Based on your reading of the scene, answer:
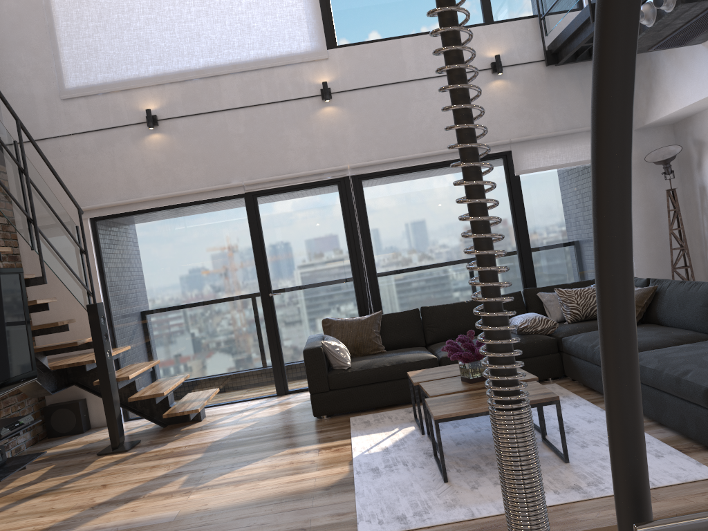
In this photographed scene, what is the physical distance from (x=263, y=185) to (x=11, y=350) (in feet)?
9.36

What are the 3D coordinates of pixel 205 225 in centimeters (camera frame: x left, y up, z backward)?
(148, 50, -609)

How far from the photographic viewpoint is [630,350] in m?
0.19

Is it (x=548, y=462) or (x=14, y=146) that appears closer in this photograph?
(x=548, y=462)

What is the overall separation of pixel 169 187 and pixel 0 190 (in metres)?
2.12

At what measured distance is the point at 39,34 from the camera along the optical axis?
5.95 m

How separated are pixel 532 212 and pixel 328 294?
221 cm

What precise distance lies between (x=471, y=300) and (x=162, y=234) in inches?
121

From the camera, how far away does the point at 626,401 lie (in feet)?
0.64

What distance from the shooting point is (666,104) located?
546cm

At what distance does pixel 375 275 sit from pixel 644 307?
249 centimetres

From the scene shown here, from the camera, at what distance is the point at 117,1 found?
5.96m

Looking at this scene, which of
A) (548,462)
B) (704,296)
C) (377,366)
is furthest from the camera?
(377,366)

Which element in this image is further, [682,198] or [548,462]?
[682,198]

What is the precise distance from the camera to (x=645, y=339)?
13.4 feet

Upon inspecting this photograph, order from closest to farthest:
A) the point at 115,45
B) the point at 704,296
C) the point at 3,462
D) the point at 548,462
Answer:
the point at 548,462 < the point at 3,462 < the point at 704,296 < the point at 115,45

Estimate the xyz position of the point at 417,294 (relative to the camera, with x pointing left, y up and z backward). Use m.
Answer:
(-0.64, -0.19, -6.17)

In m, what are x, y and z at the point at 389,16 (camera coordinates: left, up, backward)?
(-0.35, 2.57, -6.10)

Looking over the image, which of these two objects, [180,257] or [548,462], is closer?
[548,462]

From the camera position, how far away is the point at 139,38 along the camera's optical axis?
5.97 metres

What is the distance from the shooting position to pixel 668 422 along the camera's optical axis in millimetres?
3333

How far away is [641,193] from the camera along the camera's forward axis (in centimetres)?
612

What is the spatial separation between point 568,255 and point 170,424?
4195mm
